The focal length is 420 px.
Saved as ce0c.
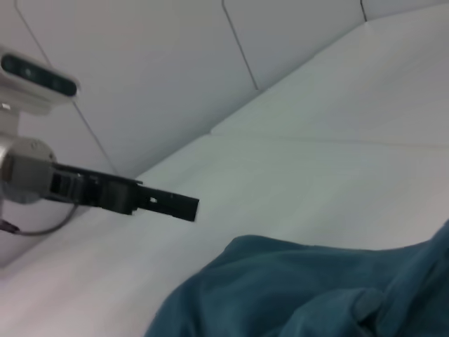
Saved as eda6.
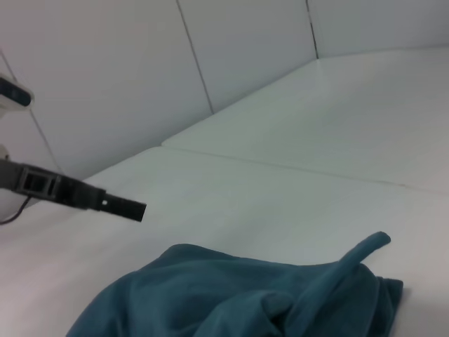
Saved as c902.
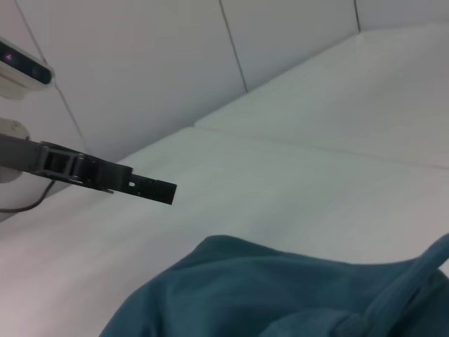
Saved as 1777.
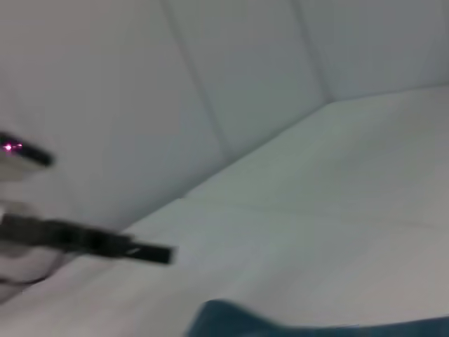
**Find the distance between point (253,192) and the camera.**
Roughly 82.6 centimetres

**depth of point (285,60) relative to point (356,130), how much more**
Roughly 25.0 centimetres

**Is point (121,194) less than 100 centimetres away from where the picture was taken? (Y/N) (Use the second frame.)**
Y

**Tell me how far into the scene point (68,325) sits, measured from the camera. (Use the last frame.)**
Roughly 60.7 centimetres

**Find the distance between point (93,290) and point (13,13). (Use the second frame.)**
Roughly 61.0 centimetres

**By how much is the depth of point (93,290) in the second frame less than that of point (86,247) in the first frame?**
20.0 centimetres

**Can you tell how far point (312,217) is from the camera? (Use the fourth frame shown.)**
Roughly 63.0 centimetres

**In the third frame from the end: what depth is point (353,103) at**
Roughly 83.0 centimetres

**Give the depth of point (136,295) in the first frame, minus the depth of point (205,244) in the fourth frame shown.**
-18.1 centimetres

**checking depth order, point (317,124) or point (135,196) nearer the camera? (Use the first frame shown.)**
Point (135,196)

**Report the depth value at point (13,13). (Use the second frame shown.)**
Roughly 82.7 centimetres

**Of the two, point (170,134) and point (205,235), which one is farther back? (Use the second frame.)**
Point (170,134)

